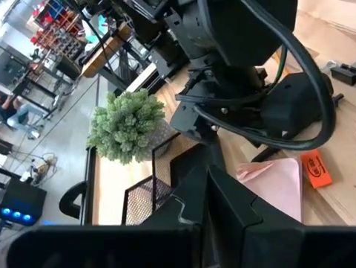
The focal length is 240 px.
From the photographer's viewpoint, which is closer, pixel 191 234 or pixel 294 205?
pixel 191 234

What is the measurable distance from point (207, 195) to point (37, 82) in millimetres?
5745

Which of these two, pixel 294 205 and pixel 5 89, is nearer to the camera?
pixel 294 205

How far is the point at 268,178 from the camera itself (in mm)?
283

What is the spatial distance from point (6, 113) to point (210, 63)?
5632mm

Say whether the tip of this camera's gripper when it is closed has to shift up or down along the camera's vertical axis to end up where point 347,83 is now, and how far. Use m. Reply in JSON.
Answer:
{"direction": "up", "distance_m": 0.083}

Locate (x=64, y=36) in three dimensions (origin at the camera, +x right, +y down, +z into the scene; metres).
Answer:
(-2.287, -1.949, 4.924)

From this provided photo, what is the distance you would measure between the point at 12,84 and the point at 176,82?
5246mm

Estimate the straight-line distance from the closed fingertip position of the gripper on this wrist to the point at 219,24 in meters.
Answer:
0.11

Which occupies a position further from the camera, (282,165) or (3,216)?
(3,216)

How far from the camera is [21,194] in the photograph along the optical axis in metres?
3.22

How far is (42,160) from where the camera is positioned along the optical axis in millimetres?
4089

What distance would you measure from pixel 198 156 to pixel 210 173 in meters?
0.32

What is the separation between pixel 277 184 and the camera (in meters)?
0.28

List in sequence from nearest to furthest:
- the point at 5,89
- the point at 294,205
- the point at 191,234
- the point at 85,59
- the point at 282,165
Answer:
the point at 191,234, the point at 294,205, the point at 282,165, the point at 85,59, the point at 5,89

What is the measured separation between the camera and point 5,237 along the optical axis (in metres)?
3.08

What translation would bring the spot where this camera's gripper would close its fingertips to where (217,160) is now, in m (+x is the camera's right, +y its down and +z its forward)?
(0.047, 0.022, 0.264)

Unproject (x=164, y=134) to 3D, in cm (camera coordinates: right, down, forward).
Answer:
(-2.4, 0.1, 46.4)

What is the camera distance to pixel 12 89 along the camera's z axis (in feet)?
15.51

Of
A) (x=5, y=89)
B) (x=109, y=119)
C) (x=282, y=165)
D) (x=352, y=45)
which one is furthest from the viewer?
(x=5, y=89)

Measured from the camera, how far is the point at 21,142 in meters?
5.06

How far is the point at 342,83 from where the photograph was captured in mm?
296

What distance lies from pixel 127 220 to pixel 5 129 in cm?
558.9

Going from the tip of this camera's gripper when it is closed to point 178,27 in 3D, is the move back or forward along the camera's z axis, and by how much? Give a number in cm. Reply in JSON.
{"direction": "forward", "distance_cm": 11.3}

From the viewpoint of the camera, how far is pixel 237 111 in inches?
9.31

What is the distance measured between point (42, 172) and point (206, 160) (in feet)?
13.87

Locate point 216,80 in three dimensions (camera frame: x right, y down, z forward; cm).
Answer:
(3.7, -5.2, 23.3)
